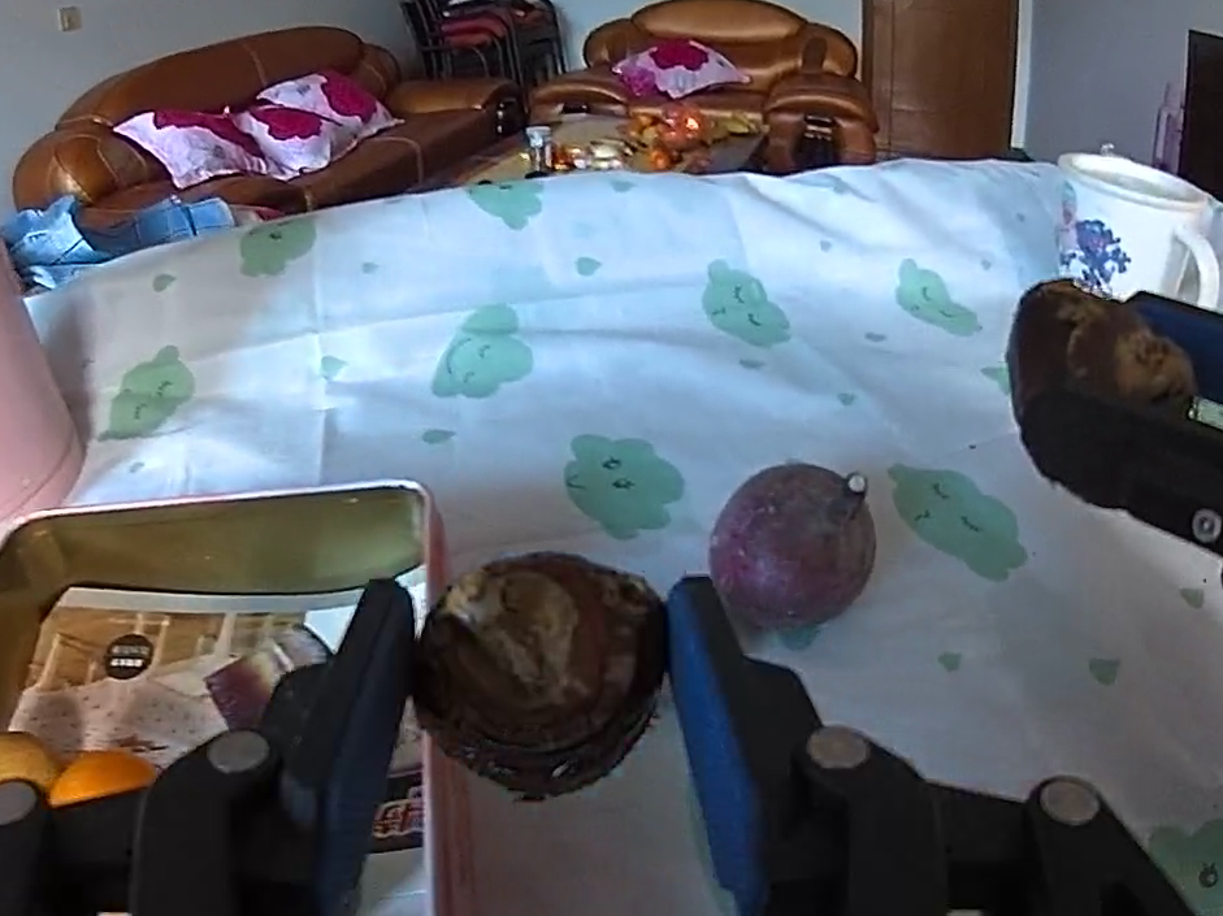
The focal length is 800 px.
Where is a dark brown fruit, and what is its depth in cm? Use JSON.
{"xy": [543, 656], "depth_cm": 10.9}
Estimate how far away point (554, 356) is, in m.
0.39
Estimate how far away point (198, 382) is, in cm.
38.3
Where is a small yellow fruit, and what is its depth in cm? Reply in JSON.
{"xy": [9, 756], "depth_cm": 16.4}
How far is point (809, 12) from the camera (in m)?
3.71
